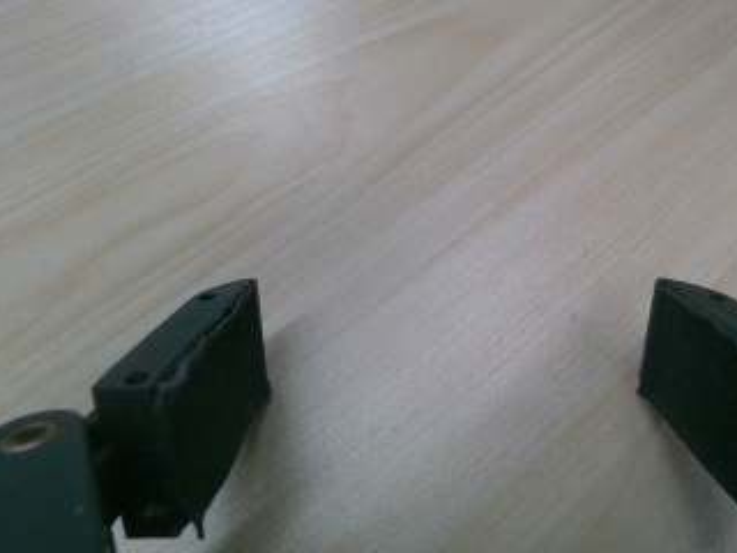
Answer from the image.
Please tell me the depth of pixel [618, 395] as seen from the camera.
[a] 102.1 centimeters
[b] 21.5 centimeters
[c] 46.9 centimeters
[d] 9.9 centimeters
d
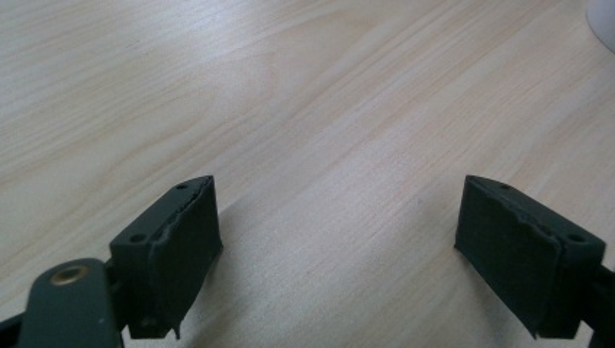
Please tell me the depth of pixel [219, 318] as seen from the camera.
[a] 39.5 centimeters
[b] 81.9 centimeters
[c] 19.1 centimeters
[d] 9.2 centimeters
d
